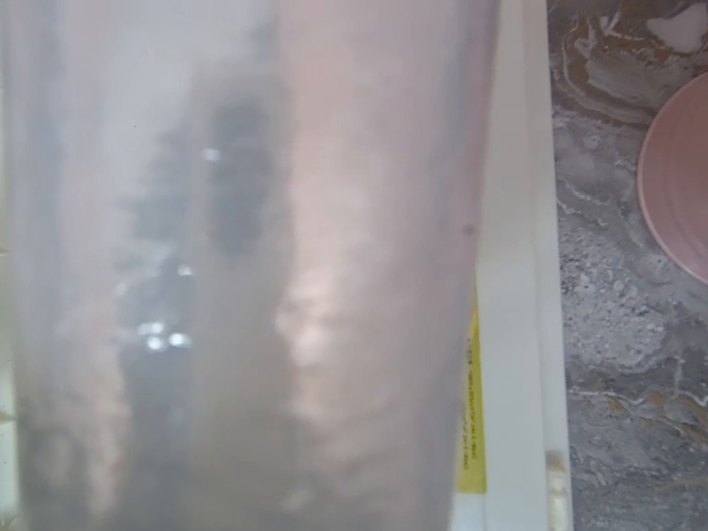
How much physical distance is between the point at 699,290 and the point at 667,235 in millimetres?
28

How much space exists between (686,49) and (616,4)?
33 millimetres

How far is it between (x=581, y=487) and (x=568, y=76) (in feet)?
0.559

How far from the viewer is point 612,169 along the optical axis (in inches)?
9.38

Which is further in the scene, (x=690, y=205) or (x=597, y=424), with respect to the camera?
(x=597, y=424)

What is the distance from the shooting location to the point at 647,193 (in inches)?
9.22

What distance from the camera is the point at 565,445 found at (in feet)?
0.774

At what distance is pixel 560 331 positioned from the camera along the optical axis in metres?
0.237

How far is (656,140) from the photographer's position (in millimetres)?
230

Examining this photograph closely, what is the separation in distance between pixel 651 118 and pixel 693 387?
108mm

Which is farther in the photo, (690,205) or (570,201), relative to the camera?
(570,201)

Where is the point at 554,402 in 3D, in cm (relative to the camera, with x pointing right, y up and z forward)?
(8.3, -5.6, 23.6)

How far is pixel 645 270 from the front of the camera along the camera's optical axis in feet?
0.784

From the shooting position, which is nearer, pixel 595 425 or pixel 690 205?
pixel 690 205

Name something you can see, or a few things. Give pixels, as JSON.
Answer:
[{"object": "labelled cream dispenser", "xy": [519, 345]}, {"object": "translucent plastic wrap roll", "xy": [242, 203]}]

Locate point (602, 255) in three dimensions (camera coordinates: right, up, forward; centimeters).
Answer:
(10.3, 0.5, 23.8)

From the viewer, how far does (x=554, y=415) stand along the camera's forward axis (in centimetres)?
23.6

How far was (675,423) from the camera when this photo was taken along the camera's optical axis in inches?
9.47
